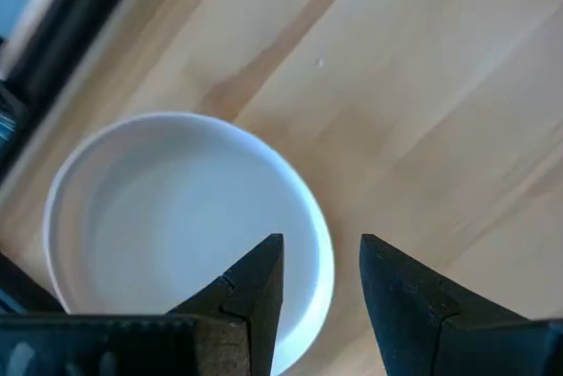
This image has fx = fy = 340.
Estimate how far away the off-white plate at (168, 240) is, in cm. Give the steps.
Physical size ≈ 18.8 cm
Opposite edges: (50, 187), (334, 274)
Size in pixels = sqrt((334 - 50)^2 + (274 - 187)^2) = 297 px
Depth = focal length * physical size / size in pixels = 340 * 18.8 / 297 = 21.5 cm
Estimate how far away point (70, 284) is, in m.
0.24
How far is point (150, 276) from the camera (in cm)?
23.7
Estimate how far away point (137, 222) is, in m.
0.23
